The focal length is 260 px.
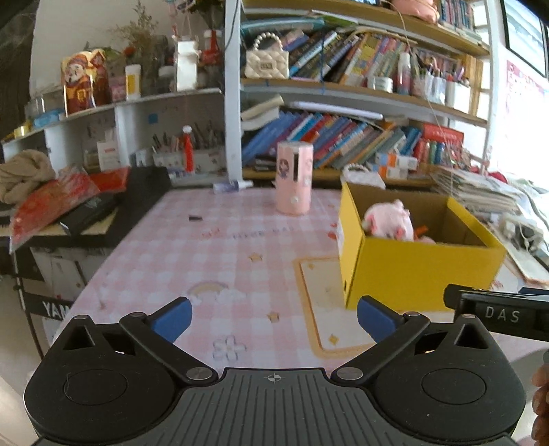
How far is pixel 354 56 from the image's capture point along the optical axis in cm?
65.0

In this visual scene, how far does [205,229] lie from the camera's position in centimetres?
54.3

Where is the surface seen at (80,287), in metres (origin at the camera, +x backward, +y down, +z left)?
(-1.011, 0.259, 0.998)

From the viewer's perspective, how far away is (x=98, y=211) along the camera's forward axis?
0.522 m

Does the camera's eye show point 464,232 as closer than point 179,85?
Yes

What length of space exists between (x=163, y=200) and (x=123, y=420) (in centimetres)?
73.3

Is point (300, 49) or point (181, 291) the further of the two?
point (300, 49)

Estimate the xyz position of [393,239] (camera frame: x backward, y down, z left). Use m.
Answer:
(-0.281, 0.004, -0.138)

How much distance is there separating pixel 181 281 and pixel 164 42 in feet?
2.872

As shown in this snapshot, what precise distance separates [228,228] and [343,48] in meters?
0.669

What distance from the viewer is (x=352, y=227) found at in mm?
355

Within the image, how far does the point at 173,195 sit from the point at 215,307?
0.493m

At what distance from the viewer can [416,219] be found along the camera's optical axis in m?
0.476

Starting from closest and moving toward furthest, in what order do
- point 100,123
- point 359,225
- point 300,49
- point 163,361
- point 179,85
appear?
point 163,361 < point 359,225 < point 179,85 < point 300,49 < point 100,123

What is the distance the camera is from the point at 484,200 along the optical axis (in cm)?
59.0

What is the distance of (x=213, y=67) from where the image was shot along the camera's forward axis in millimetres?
690

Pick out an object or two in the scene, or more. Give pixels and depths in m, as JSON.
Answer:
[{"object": "small bottle", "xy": [232, 186], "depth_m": 0.725}, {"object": "pink cylinder", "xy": [295, 178], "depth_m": 0.562}]

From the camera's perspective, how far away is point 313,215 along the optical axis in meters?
0.612
